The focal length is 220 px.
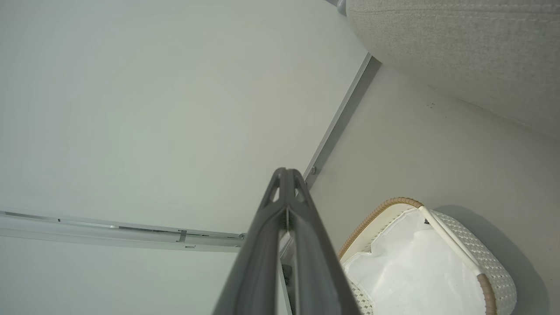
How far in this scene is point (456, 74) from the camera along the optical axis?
22.6 centimetres

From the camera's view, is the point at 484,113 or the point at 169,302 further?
the point at 169,302

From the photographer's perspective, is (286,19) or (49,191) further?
(49,191)

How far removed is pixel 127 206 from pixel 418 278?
0.930 meters

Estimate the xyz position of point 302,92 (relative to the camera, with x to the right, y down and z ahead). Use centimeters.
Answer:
(7.8, -21.1, 70.9)

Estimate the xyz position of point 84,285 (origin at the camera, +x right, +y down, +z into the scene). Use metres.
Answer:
(-0.576, 0.382, 0.607)

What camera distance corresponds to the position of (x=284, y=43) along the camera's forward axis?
621 millimetres

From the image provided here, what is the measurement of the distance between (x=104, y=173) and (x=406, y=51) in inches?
34.83

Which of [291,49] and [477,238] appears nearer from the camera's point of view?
[477,238]

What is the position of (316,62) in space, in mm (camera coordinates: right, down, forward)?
(116, -291, 666)

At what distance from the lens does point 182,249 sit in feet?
2.669

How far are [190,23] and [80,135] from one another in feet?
1.537

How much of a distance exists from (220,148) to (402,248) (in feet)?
1.974

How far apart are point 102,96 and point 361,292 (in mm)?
836

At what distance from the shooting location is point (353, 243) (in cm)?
47.7

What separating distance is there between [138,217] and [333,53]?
0.930m

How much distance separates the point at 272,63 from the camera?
0.643 m

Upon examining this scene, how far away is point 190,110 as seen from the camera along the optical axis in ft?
2.180

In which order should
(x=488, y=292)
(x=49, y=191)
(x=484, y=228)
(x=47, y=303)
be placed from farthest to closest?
1. (x=49, y=191)
2. (x=47, y=303)
3. (x=484, y=228)
4. (x=488, y=292)

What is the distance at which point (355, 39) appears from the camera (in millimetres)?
649

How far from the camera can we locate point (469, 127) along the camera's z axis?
0.436 metres

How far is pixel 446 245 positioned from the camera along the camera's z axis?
38.1 centimetres

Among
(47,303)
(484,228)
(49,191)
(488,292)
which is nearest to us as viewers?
(488,292)
